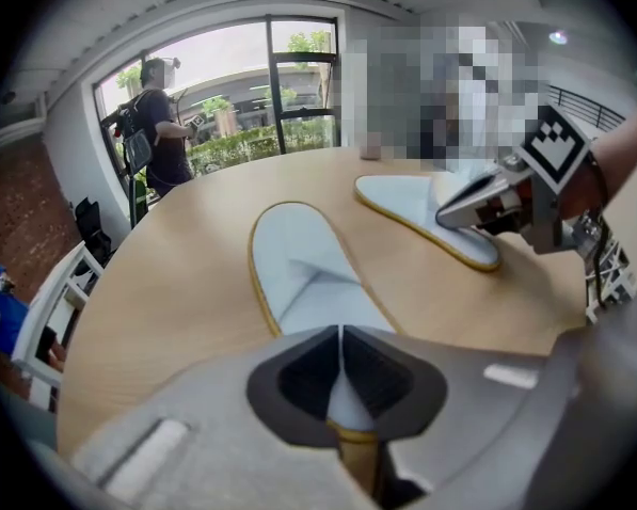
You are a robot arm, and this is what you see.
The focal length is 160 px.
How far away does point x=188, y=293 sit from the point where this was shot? approximately 0.154 m
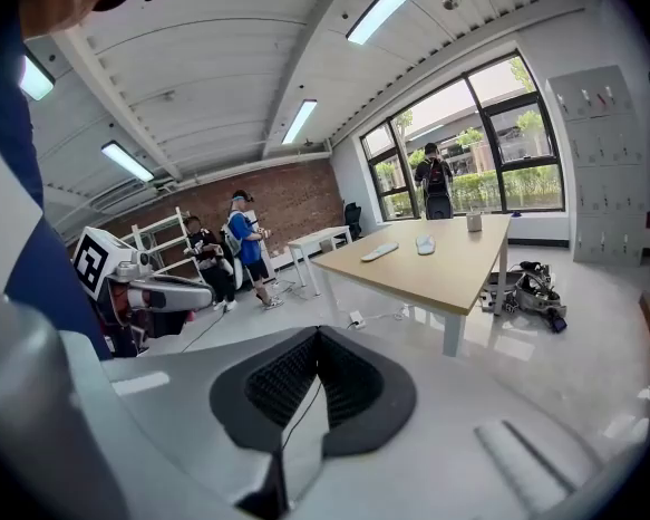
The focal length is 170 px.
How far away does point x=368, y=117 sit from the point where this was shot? approximately 2.550 m
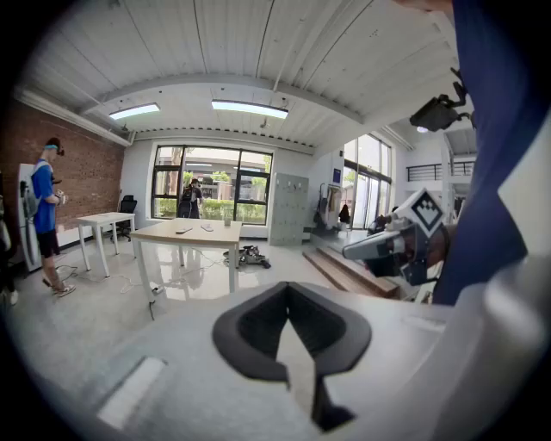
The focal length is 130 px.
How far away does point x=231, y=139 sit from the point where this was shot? approximately 2.821 m
